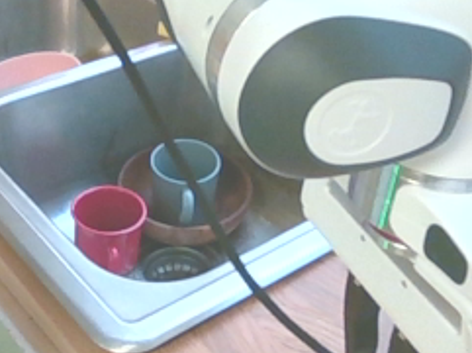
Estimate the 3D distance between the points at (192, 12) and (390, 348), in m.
0.258
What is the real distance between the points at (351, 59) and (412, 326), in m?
0.207
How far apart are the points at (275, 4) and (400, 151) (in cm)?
8.9
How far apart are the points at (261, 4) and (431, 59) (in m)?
0.078
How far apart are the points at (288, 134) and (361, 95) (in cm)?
3.5
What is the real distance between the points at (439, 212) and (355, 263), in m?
0.118
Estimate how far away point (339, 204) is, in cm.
51.2
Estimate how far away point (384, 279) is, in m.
0.476
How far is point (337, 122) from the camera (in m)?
0.338
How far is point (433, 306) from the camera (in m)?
0.434
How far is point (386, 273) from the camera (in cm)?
47.3
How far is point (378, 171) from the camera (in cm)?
41.6
